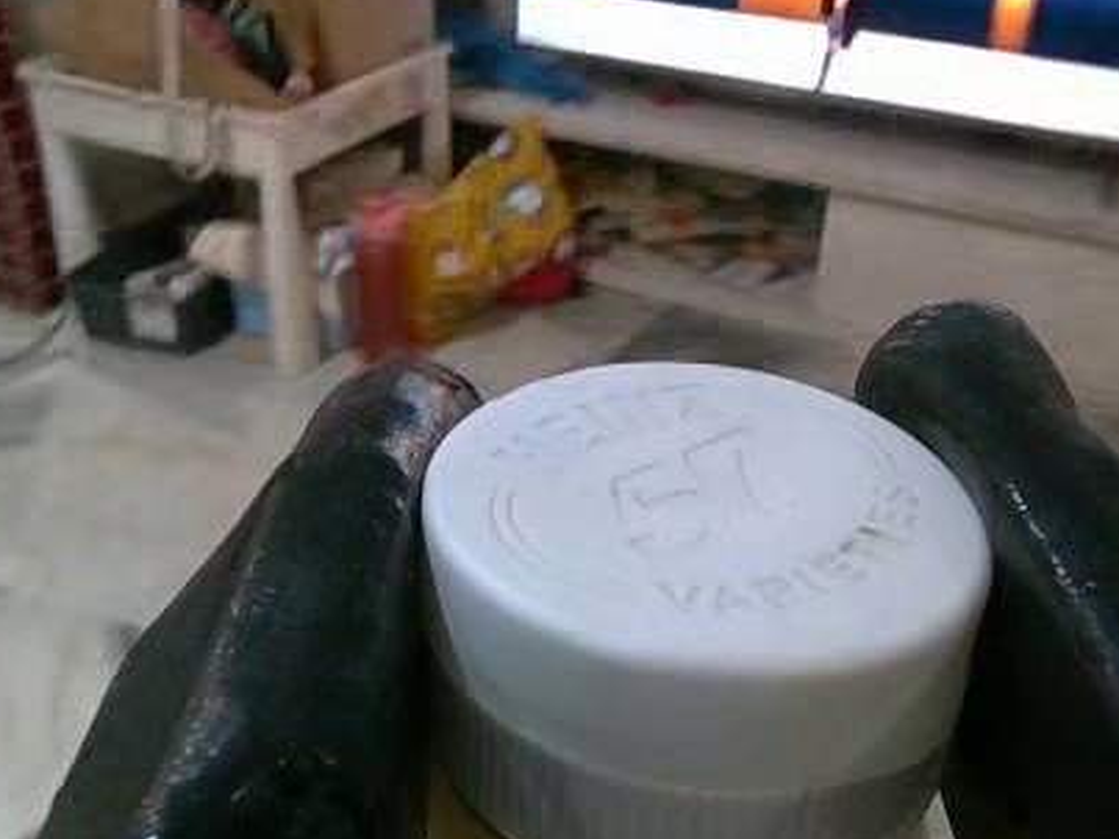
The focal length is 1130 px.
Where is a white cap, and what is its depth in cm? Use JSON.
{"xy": [712, 579], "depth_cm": 6.4}
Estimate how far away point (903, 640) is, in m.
0.06
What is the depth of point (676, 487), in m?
0.07
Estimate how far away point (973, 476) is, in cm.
7.3
